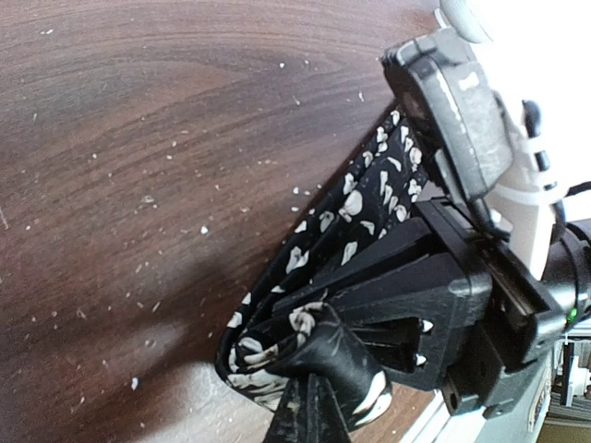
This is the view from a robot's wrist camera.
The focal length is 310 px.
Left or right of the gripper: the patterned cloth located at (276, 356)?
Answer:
left
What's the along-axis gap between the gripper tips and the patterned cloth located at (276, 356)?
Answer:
0.6 cm
